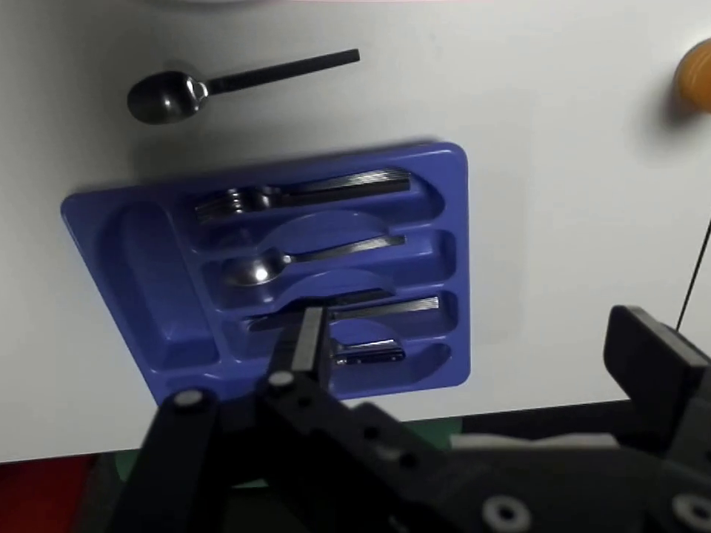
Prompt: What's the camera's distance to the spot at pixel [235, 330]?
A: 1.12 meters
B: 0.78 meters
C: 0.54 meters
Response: C

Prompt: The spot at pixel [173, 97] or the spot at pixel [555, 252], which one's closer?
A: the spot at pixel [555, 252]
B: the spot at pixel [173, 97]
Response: B

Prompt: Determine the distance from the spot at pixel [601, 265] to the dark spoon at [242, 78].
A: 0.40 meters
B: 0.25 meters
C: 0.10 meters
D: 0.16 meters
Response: A

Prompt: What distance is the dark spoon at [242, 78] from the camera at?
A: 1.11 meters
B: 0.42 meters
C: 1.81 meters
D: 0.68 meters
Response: B

